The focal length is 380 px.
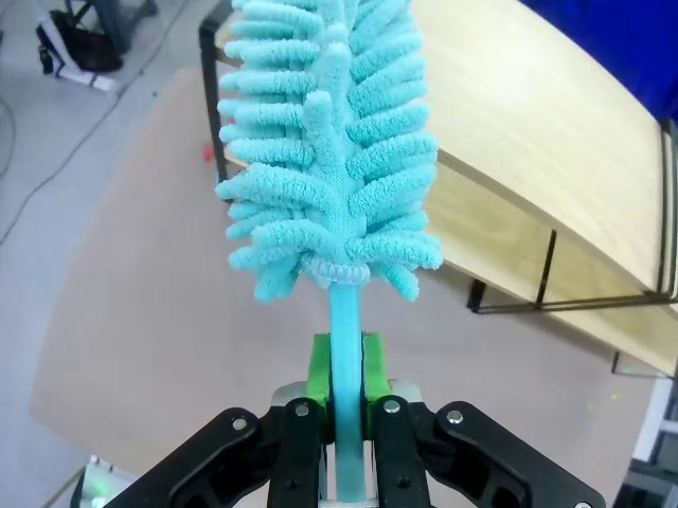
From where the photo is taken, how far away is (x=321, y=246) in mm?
107

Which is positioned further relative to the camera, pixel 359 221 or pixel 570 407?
pixel 570 407

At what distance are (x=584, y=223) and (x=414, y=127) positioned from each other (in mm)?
199

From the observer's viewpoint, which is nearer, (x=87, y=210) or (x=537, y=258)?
(x=537, y=258)

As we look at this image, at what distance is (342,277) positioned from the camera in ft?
0.37

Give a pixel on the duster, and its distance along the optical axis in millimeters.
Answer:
[331, 159], 107 millimeters

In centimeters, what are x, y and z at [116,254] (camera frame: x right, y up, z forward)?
(-31.7, 0.8, 48.1)

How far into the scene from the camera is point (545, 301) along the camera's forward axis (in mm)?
431

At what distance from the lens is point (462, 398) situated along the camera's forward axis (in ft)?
1.85

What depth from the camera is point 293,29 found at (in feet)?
0.35

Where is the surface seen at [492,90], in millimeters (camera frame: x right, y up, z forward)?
(105, 118, 235)

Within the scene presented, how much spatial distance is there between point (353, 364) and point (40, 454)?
1571 mm

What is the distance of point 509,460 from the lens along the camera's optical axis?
0.08 meters

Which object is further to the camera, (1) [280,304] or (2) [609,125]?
(1) [280,304]

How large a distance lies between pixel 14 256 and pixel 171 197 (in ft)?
3.71

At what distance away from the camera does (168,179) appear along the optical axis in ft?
1.67

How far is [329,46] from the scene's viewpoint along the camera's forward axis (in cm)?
10.2

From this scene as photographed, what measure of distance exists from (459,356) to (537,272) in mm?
199
